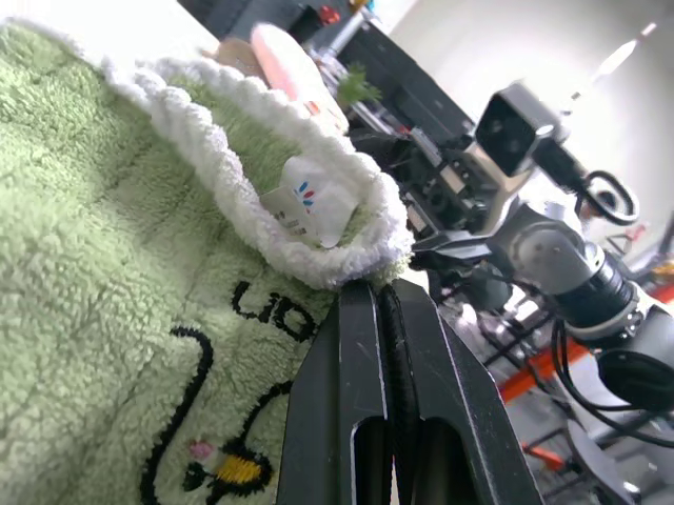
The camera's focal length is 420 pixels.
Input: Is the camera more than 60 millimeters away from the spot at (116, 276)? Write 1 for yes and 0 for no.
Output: 1
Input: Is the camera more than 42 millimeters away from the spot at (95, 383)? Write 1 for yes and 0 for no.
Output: 1
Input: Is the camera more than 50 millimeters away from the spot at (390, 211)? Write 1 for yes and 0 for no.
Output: 1
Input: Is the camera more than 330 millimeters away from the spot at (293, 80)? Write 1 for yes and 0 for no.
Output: 1
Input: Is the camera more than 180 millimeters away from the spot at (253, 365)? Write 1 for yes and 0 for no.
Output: 0
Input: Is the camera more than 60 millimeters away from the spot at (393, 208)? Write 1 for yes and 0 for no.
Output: 1
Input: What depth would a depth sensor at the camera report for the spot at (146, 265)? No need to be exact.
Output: About 92 millimeters
